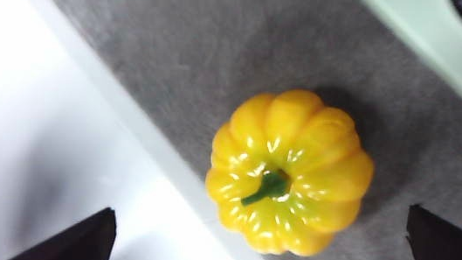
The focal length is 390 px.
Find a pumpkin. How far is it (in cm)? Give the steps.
Pixel: (288, 169)
Endpoints: (225, 123), (353, 222)
Size in pixels = sqrt((353 - 225)**2 + (222 - 123)**2) = 162 px
Actual size ~ 7.9 cm
Distance = focal length * actual size / size in pixels = 390 * 7.9 / 162 = 19.0 cm
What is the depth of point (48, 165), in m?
0.297
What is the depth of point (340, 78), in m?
0.221
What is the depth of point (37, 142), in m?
0.299
